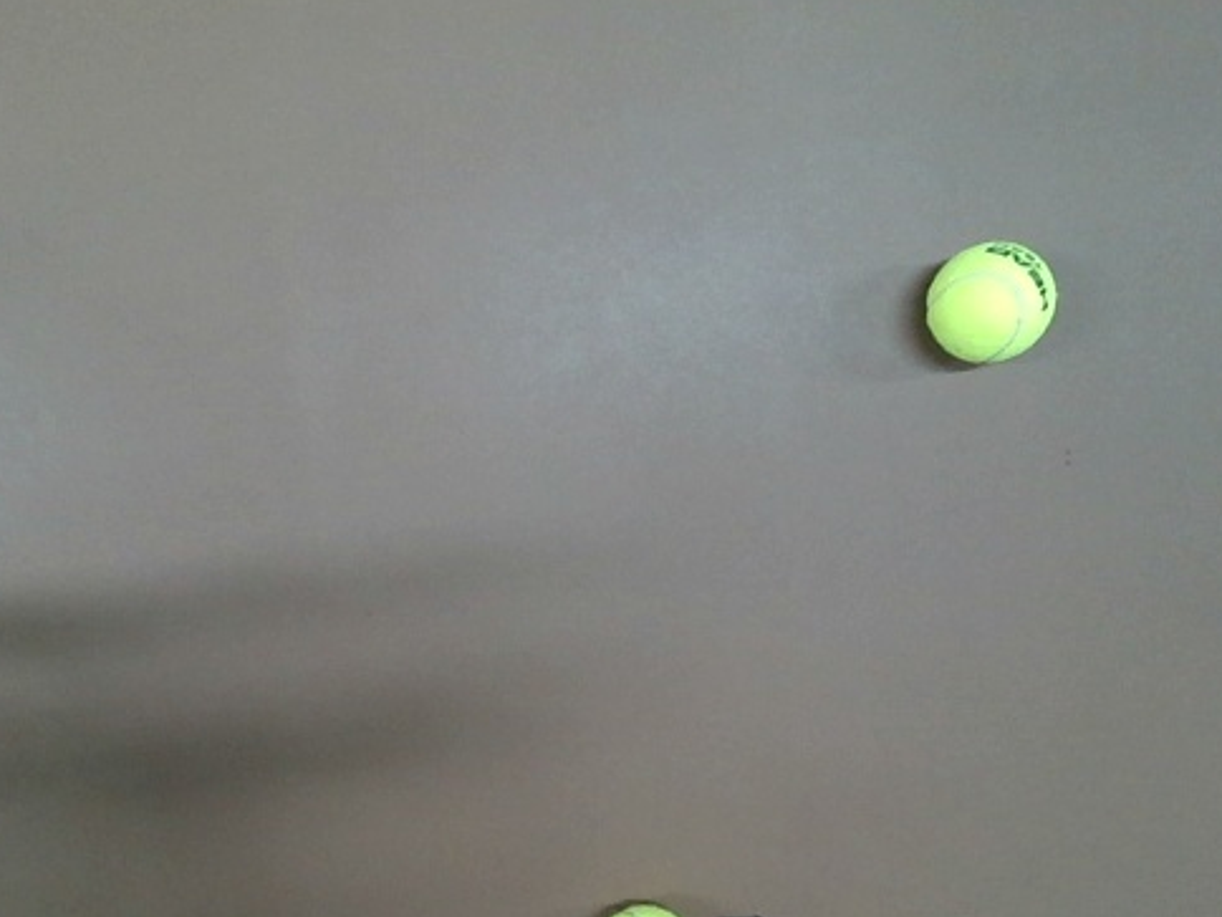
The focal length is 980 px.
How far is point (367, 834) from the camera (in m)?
0.662
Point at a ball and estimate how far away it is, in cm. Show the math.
Location: (990, 296)
Endpoints: (992, 243), (992, 362)
Apparent size = 362 − 243 = 119 px
Real size ≈ 6.4 cm
Distance = focal length × real size ÷ apparent size = 980 × 6.4 ÷ 119 = 52.7 cm
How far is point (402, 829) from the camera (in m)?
0.660
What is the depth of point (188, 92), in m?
0.578
